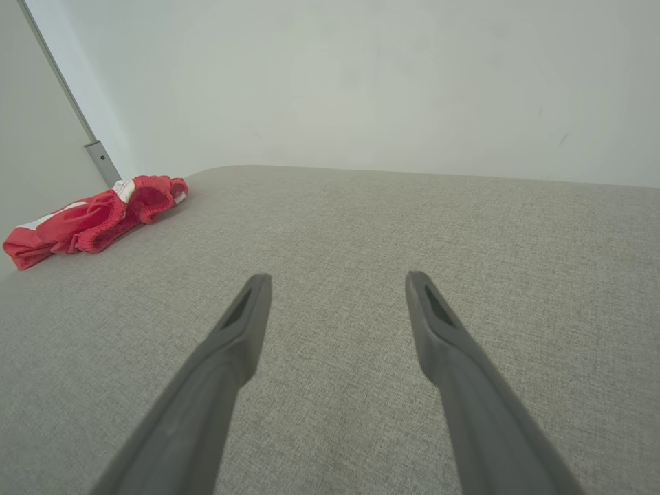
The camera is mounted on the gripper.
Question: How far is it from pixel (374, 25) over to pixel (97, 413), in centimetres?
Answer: 58.0 centimetres.

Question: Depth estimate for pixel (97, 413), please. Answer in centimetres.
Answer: 20.5 centimetres.

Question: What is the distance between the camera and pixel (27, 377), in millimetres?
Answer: 251 millimetres.

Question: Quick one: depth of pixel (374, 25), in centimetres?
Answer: 52.2 centimetres.

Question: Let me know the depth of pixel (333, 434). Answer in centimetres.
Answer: 15.5 centimetres.

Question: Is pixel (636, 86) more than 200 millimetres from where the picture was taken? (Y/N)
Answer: Y.

